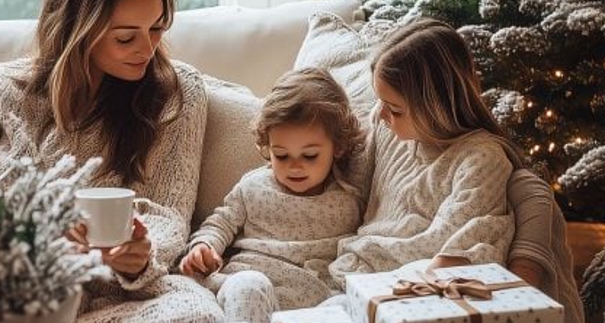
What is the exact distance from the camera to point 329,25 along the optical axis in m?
2.67

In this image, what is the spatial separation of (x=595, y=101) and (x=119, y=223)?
4.90ft

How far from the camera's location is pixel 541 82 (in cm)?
283

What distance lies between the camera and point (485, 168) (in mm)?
2128

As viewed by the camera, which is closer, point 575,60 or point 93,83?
point 93,83

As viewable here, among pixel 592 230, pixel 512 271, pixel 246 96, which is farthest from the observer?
pixel 592 230

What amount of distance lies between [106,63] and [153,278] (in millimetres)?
478

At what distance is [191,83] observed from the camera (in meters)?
2.46

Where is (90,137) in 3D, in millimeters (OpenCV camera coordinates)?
(-416, -47, 2318)

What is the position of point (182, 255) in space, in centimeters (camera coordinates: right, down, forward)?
(-24, 19, 234)

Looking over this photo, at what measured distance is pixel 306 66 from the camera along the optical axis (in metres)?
2.57

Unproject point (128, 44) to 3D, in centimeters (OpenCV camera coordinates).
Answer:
(-34, -23, 228)

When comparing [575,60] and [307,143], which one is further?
[575,60]

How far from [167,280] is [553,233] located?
0.73m

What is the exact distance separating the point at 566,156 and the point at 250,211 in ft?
2.91

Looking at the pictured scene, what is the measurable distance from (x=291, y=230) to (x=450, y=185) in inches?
13.5

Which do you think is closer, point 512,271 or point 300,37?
point 512,271

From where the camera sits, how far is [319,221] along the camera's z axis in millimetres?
2311

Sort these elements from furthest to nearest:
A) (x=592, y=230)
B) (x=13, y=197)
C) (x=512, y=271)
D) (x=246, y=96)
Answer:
(x=592, y=230) → (x=246, y=96) → (x=512, y=271) → (x=13, y=197)

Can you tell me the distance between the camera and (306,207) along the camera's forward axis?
2307mm

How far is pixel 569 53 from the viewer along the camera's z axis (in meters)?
2.78

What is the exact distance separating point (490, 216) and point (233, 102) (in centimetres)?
70

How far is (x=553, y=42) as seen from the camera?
8.91ft
